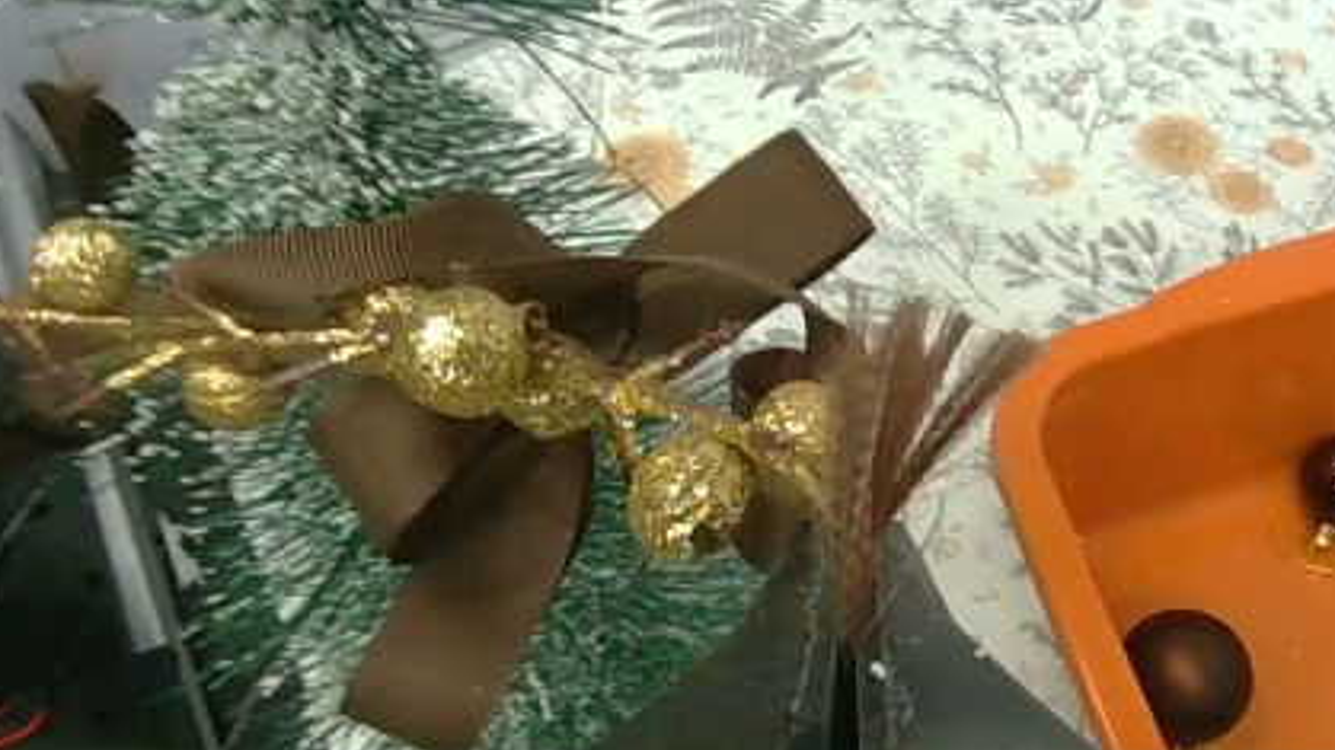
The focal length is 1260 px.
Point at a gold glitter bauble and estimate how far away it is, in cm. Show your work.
Position in the image: (84, 266)
Edge pixels: (33, 264), (138, 264)
Size in pixels = 138 - 33 = 105 px
Physical size ~ 1.3 cm
Distance = focal length * physical size / size in pixels = 1260 * 1.3 / 105 = 15.6 cm
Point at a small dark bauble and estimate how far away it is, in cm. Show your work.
Position in the image: (1189, 665)
Edge pixels: (1168, 611), (1223, 734)
Size in pixels = sqrt((1223 - 1168)**2 + (734 - 611)**2) = 135 px
Physical size ~ 4.5 cm
Distance = focal length * physical size / size in pixels = 1260 * 4.5 / 135 = 42.0 cm
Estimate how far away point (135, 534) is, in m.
0.504
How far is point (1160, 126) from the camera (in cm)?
62.8
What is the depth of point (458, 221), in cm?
16.7
